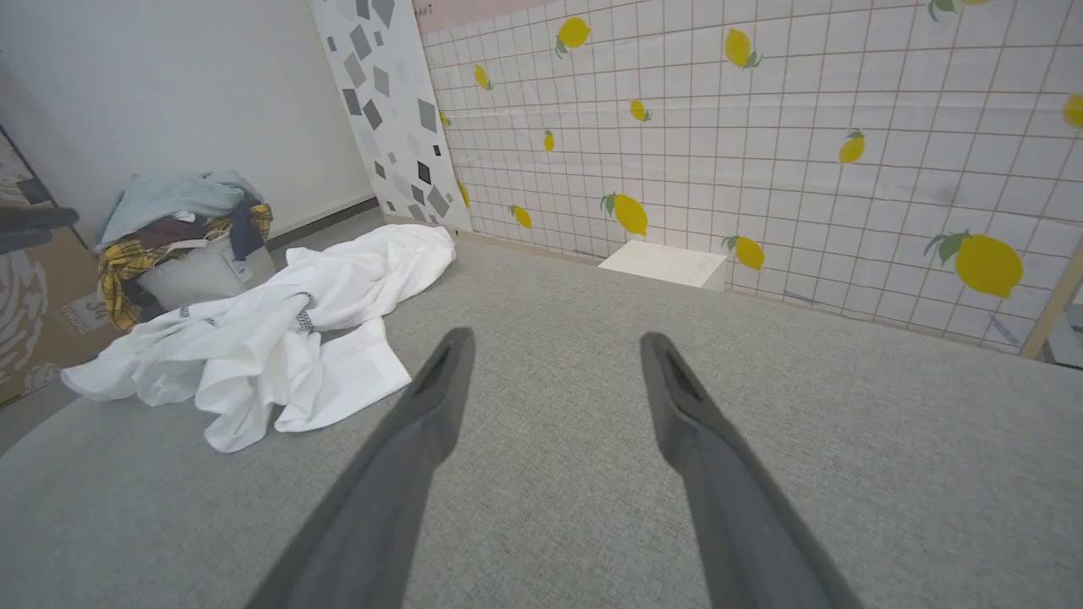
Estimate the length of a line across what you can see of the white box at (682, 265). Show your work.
Physical size ≈ 23.0 cm
Edges: (613, 254), (724, 273)
Apparent size = √((724 − 613)² + (273 − 254)²) = 113 px
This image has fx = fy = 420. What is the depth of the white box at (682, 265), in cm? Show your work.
Distance = focal length × physical size / apparent size = 420 × 23.0 / 113 = 85.5 cm
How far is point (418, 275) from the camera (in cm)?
40.5
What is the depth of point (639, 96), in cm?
78.6
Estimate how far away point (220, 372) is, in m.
0.25
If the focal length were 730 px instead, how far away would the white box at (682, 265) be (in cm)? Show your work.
Distance = focal length × physical size / apparent size = 730 × 23.0 / 113 = 148.6 cm
